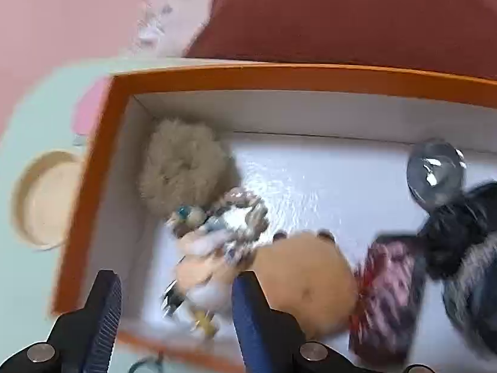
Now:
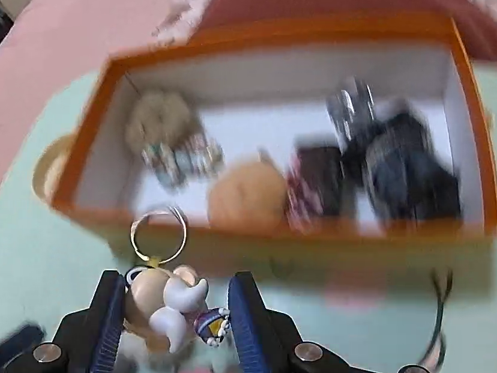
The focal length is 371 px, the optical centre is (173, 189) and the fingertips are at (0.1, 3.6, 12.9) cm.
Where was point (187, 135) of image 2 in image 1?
[222, 190]
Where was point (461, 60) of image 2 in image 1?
out of view
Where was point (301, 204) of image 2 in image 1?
[376, 318]
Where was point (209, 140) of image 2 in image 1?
[251, 196]
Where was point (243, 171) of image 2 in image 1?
[315, 277]
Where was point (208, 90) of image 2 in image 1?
[244, 121]
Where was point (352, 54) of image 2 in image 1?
[432, 107]
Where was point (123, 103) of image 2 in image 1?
[133, 133]
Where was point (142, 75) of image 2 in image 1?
[157, 97]
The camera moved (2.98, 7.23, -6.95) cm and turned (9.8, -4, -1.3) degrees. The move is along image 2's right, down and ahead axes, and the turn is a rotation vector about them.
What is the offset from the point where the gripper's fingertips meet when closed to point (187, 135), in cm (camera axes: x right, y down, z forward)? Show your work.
In image 1: (222, 190)
Lens distortion: small
Corrected for the turn = (222, 190) rotated by (-9.8, 4, 1.3) degrees = (249, 256)
Shift in y = 256 - 135 = 121 px
Pixels from centre = 256 - 189 = 67 px
Depth = (focal length * move down - pixels from centre * move ahead) / shift = (371 * 7.23 - 67 * (-6.95)) / 121 = (2682.33 - (-465.65)) / 121 = 3147.98 / 121 = 26.0 cm
Right of the camera = (x - centre x) * depth / focal length = (187 - 173) * 26.0 / 371 = 1.0 cm
Down from the camera = (y - centre y) * depth / focal length = (135 - 189) * 26.0 / 371 = -3.8 cm
From the fingertips = (right, down, depth) - fingertips = (1.0, -3.8, 26.0) - (0.1, 3.6, 12.9) = (0.9, -7.4, 13.1) cm
Would the fingertips close on that exact spot? no
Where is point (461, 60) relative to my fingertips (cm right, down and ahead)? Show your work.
In image 1: out of view, so can't triangulate
Depth by eye ≈ 14.3 cm
Right of the camera ≈ 15.3 cm
Down from the camera ≈ -6.8 cm
From the fingertips = (right, down, depth) - fingertips = (15.3, -6.8, 14.3) - (0.1, 3.6, 12.9) = (15.2, -10.4, 1.4) cm
Would the fingertips close on that exact spot? no
